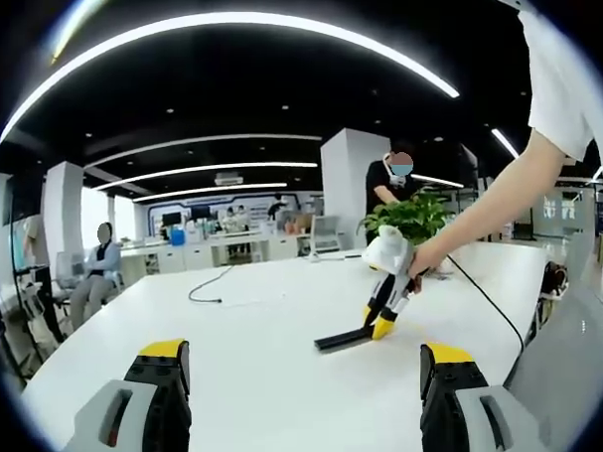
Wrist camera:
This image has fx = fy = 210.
Q: Tell me the distance between the surface at 397,87 and the surface at 159,218.
(a) 570.7 centimeters
(b) 1135.3 centimeters
(c) 2258.4 centimeters
A: a
Q: depth of the surface at 444,261
(a) 19.8 centimeters
(b) 62.2 centimeters
(c) 110.3 centimeters
(d) 35.1 centimeters
A: b
Q: Give me the range from the camera to the surface at 199,279.
(a) 189.2 centimeters
(b) 82.9 centimeters
(c) 125.3 centimeters
(d) 54.9 centimeters
A: b
Q: In this image, which is closer: the surface at 397,87 or the surface at 451,217?
(a) the surface at 451,217
(b) the surface at 397,87
A: a
Q: Estimate the distance between the camera and the surface at 159,218.
(a) 457.1 centimeters
(b) 224.2 centimeters
(c) 652.7 centimeters
(d) 320.1 centimeters
A: a
